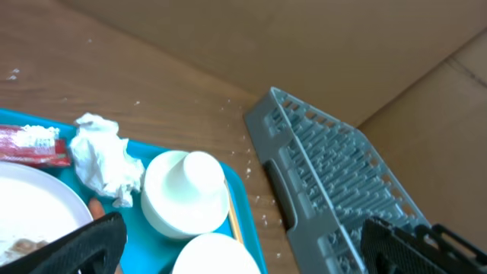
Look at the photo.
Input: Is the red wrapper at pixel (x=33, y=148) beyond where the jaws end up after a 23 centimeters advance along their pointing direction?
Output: No.
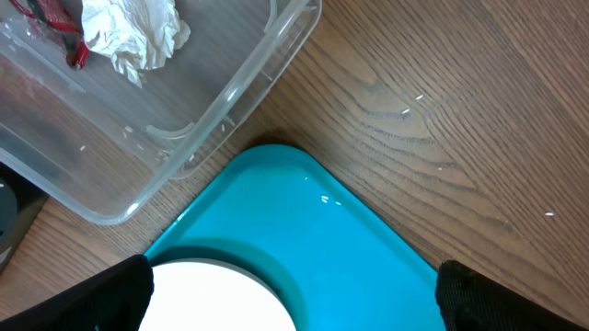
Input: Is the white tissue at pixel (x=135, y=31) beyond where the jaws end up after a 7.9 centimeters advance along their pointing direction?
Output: Yes.
